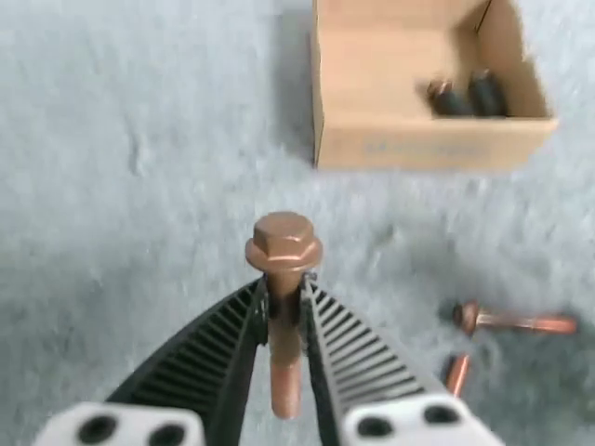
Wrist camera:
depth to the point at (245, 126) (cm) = 31.7
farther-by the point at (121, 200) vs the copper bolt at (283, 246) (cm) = 17.5
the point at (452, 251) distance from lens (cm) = 27.7
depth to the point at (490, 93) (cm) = 31.8
